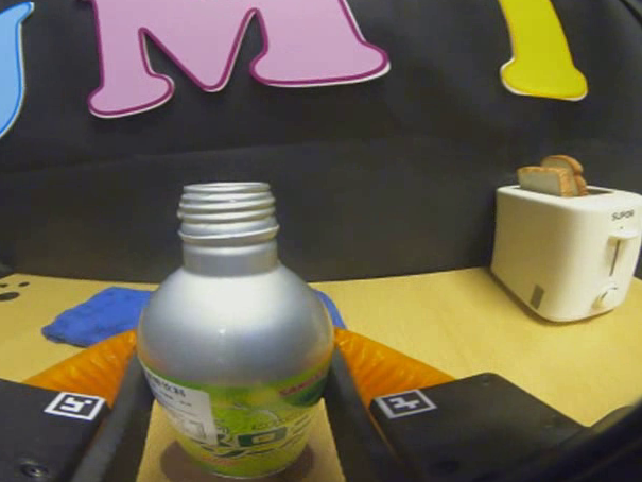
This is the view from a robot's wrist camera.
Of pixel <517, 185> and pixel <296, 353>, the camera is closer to pixel <296, 353>.
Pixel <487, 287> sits 43.6 centimetres from the camera.
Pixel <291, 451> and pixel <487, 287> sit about 40.1 centimetres from each other.
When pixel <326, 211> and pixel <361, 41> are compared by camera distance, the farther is pixel <326, 211>.
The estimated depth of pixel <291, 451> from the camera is 12.4 centimetres.
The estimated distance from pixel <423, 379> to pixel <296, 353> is 4.6 centimetres.
